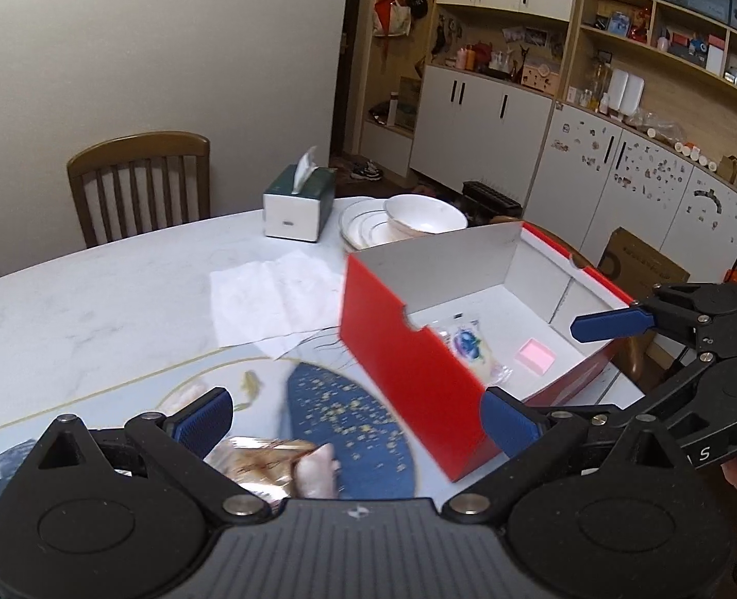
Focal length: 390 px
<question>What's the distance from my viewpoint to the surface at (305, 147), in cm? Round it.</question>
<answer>132 cm.</answer>
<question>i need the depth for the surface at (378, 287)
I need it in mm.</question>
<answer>333 mm.</answer>
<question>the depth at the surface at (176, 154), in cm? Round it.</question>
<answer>97 cm.</answer>
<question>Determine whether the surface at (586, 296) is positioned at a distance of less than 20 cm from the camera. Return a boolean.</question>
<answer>False</answer>
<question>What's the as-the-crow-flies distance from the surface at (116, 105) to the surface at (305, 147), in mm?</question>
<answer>694 mm.</answer>
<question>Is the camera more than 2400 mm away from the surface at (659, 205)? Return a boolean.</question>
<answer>False</answer>
